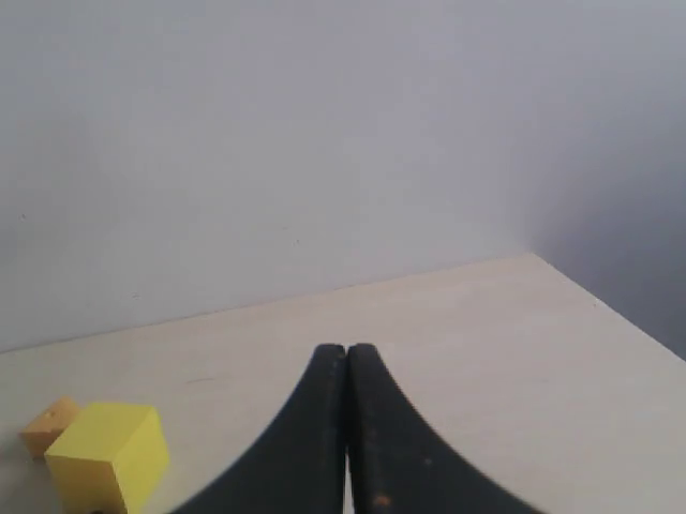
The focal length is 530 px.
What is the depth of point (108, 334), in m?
0.665
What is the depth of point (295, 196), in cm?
65.4
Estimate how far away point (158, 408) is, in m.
0.529
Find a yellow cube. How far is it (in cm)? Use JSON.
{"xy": [108, 455], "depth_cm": 39.3}
